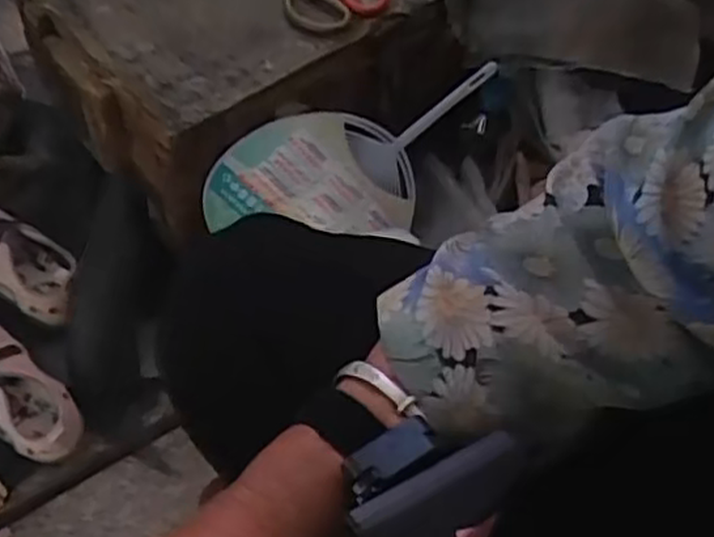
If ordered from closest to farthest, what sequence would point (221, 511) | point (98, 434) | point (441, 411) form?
point (221, 511) → point (441, 411) → point (98, 434)

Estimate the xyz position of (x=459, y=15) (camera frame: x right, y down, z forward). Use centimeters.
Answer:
(9.1, -22.6, 69.9)

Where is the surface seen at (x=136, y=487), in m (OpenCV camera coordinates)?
(-0.203, 0.201, 0.711)

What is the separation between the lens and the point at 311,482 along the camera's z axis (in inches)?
11.01

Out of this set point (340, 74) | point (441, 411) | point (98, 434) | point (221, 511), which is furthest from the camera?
point (98, 434)

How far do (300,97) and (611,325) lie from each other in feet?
1.397

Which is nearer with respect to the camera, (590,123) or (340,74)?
(340,74)

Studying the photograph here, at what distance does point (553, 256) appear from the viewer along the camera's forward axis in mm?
314

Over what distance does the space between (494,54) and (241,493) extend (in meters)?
0.510

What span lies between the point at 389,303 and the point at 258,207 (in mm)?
409

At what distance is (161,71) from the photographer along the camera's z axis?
2.184ft

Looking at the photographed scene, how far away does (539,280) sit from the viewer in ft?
1.036

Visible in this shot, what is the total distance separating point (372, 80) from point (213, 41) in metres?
0.145

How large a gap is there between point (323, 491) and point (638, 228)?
0.501 feet

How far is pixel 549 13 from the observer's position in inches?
25.00

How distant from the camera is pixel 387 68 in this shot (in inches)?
27.81

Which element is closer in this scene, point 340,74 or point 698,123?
point 698,123

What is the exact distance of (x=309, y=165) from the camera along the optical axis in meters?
0.717

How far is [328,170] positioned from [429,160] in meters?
0.111

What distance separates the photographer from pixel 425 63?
2.355 feet

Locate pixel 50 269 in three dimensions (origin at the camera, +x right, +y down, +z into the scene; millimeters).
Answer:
(-305, 1, 762)

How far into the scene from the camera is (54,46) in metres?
0.739

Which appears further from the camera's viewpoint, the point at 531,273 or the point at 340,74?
the point at 340,74
